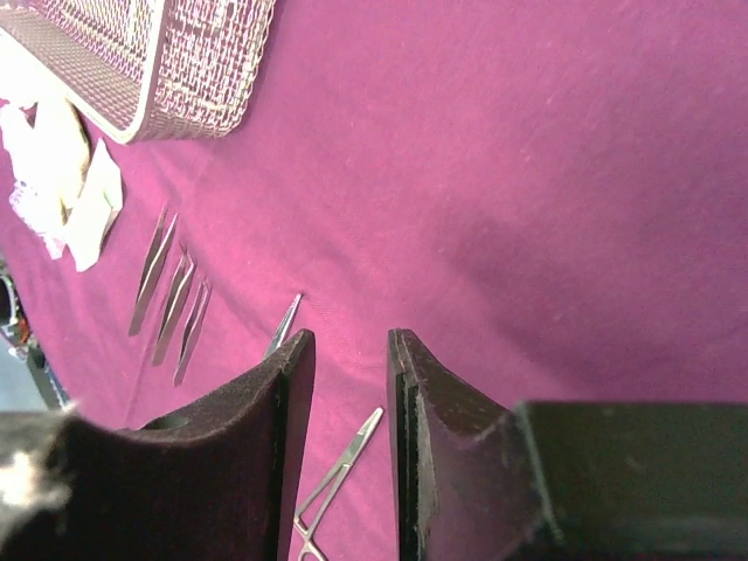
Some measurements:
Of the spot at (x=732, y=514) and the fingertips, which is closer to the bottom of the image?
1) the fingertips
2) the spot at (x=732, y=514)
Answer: 2
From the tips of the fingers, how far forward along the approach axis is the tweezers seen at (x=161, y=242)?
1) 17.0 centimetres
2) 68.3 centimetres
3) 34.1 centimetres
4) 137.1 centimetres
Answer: 1
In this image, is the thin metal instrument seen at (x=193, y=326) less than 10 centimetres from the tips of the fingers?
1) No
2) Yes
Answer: 1
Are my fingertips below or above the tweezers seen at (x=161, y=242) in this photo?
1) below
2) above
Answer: 1
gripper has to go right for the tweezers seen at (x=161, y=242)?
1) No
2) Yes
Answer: 1
